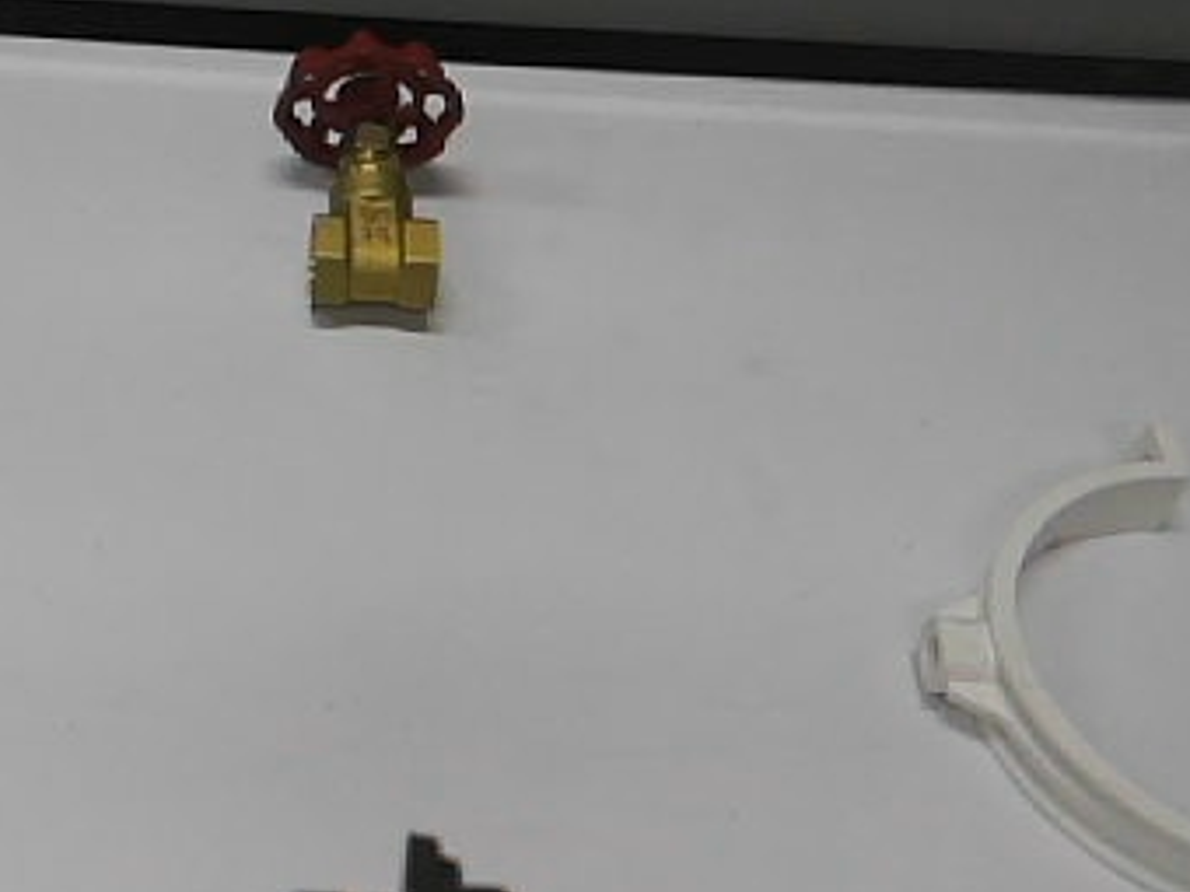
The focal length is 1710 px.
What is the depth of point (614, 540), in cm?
42.5
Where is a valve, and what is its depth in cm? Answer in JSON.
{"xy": [369, 110], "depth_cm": 48.0}
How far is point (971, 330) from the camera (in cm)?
48.7
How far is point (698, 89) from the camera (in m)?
0.550
